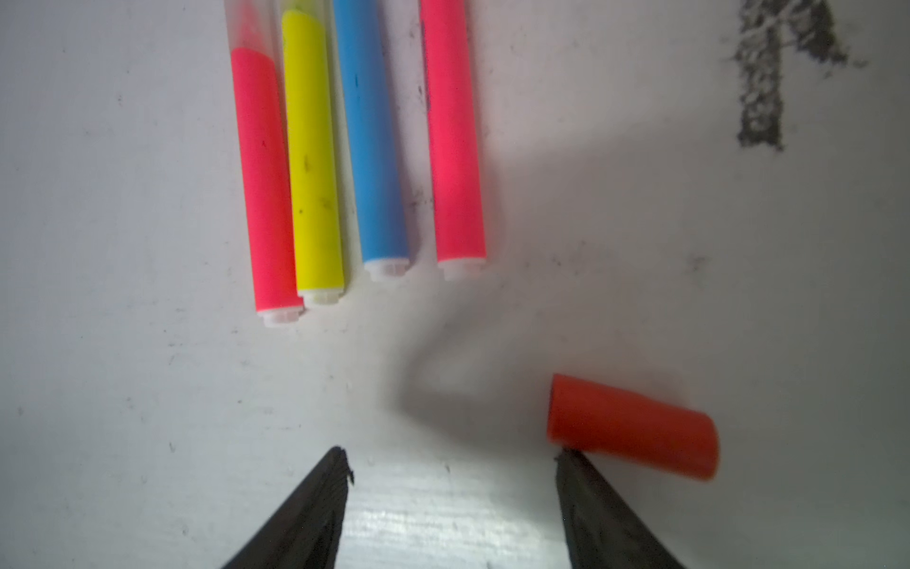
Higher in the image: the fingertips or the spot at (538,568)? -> The fingertips.
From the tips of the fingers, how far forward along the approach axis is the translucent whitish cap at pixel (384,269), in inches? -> About 1.3 in.
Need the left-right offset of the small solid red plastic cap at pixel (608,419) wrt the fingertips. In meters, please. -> 0.043 m to the right.
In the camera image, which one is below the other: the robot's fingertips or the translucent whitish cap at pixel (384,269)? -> The robot's fingertips.
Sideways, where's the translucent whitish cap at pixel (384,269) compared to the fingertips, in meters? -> 0.021 m to the left.
